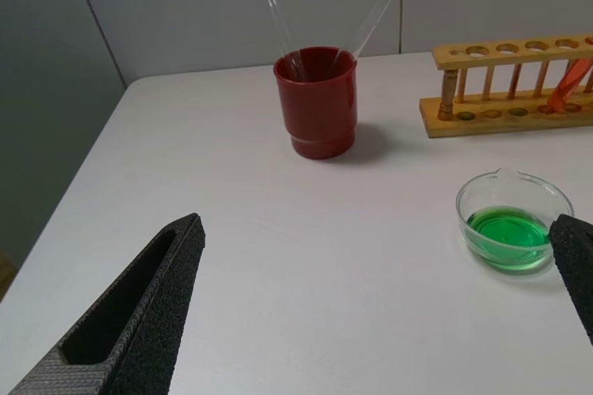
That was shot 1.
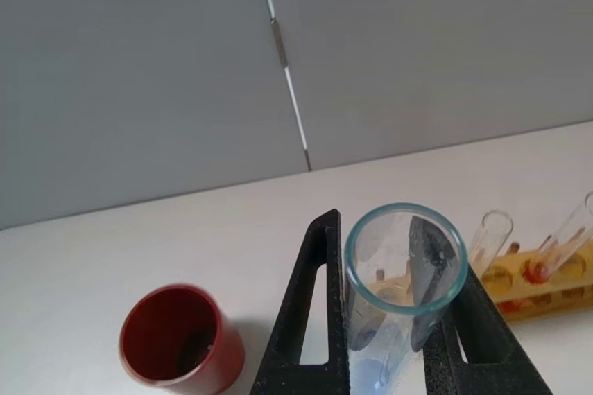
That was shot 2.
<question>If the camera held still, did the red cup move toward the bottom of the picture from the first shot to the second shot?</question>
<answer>Yes</answer>
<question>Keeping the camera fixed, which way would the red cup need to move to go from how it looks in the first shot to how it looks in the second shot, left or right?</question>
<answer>Left</answer>
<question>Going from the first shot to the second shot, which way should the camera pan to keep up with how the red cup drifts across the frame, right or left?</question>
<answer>Left</answer>
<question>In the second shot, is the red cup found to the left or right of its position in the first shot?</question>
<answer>Left</answer>
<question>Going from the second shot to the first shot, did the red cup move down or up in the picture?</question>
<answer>Up</answer>
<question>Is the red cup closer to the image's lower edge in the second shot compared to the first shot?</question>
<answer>Yes</answer>
